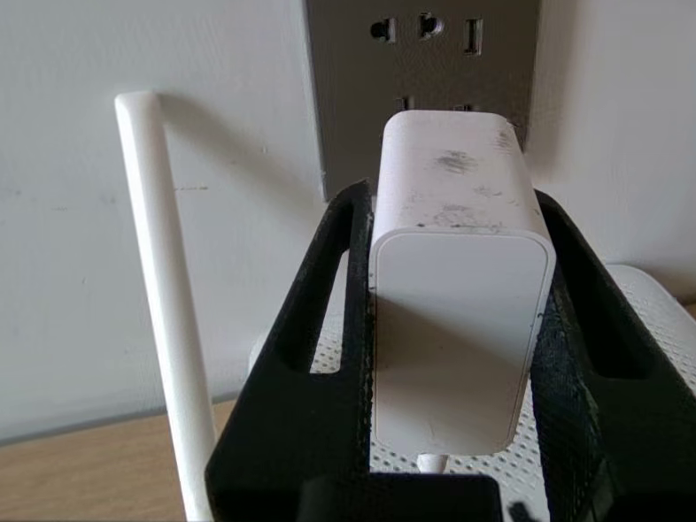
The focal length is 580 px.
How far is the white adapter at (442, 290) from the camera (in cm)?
9.5
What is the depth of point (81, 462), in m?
0.252
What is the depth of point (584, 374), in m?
0.078
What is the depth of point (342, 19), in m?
0.196
